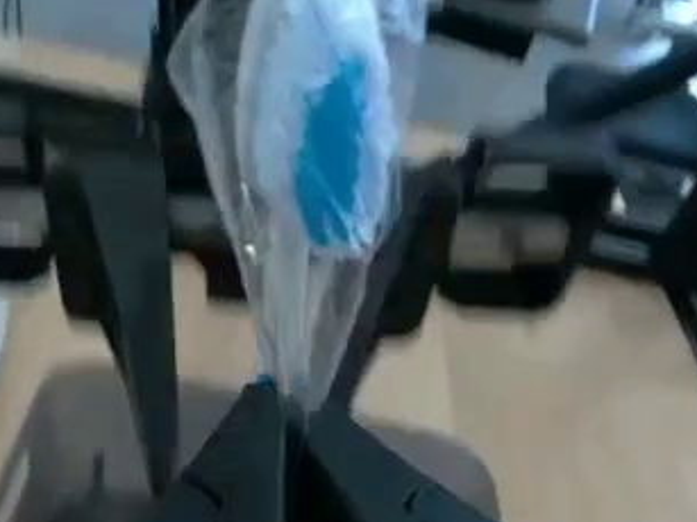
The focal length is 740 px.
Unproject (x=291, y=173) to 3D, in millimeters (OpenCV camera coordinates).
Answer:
(-8, -12, 106)

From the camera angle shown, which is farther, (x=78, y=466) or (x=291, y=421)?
(x=78, y=466)

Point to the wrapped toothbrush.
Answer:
[325,128]

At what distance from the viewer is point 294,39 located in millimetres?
105

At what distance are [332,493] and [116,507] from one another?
296 mm

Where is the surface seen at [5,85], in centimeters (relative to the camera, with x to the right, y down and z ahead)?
(-28.9, -15.0, 58.5)

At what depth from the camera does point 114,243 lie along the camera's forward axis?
162 millimetres

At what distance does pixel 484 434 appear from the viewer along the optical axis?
0.447 meters

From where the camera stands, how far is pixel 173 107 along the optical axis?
0.632 ft

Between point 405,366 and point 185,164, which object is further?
point 405,366

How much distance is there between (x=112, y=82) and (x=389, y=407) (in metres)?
0.398

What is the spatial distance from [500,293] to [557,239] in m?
0.024

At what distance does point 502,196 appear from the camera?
20.2cm

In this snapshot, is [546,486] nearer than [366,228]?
No

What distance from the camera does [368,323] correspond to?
0.166m

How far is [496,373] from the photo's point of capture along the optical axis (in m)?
0.492

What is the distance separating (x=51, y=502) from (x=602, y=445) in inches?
12.64

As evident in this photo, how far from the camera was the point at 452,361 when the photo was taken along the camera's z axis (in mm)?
488
